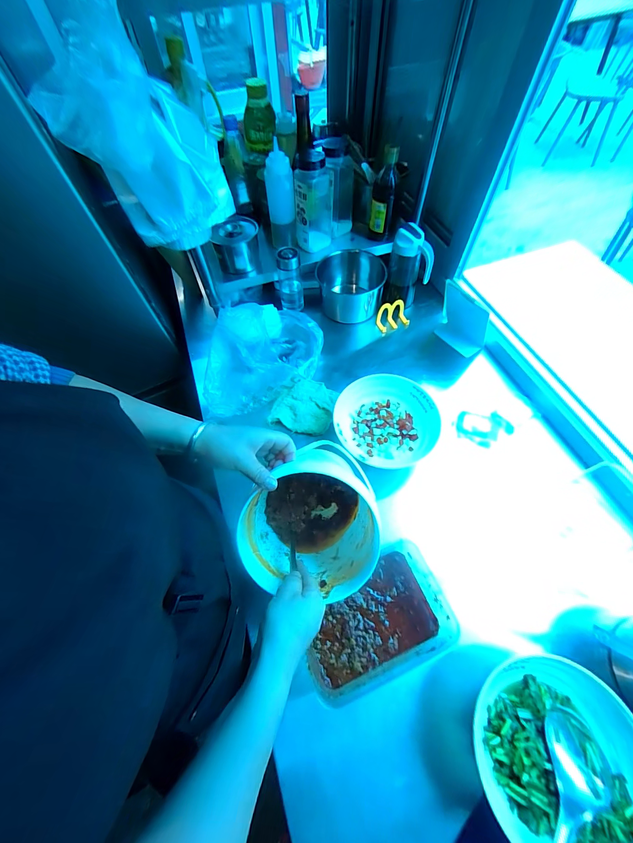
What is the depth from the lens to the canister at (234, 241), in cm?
77.3
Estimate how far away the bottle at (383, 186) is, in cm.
77.3
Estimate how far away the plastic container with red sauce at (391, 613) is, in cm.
46.5
